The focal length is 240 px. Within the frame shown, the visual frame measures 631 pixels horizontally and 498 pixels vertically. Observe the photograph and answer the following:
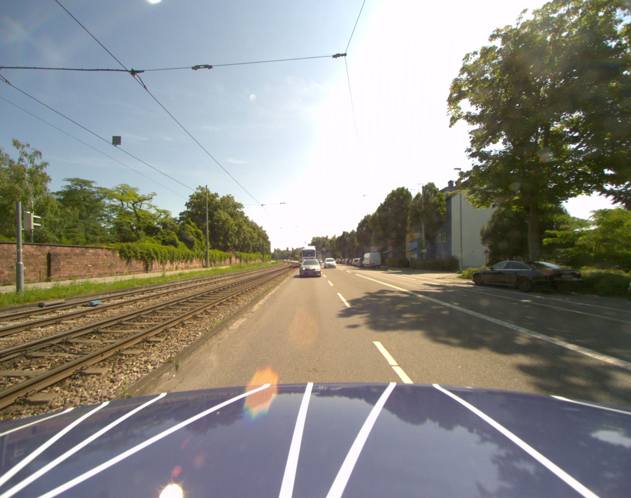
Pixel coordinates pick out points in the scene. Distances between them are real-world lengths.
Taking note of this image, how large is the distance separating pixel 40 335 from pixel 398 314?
8.78 meters

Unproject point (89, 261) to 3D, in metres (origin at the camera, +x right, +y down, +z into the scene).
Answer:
(-14.76, 0.87, 15.57)

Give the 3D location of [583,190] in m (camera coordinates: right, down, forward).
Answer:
(14.62, -3.17, 13.84)

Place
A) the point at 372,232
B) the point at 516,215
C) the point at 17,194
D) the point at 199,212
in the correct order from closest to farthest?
the point at 516,215, the point at 17,194, the point at 199,212, the point at 372,232

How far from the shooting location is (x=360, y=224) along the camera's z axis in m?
63.4

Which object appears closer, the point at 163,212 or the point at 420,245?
the point at 420,245

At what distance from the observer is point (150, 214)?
3992 centimetres

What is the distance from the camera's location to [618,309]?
7985mm

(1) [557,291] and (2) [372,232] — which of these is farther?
(2) [372,232]

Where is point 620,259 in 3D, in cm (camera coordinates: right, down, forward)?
(1612, 61, 1328)

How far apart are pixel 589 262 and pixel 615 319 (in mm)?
11098

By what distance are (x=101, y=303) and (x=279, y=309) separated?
22.5 ft

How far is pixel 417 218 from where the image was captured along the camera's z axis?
3221 centimetres

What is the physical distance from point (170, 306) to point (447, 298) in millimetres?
10026

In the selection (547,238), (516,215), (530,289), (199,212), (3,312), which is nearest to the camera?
(3,312)

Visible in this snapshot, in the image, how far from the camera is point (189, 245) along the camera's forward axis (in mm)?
29953

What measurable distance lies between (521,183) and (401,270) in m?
20.5

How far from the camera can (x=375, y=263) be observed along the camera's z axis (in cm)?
4028

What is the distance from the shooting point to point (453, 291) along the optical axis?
1185 centimetres

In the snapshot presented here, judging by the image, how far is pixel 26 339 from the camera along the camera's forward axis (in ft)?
16.4

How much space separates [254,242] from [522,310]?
73.1 metres

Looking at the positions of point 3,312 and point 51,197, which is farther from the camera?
point 51,197

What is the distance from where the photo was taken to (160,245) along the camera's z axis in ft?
83.1
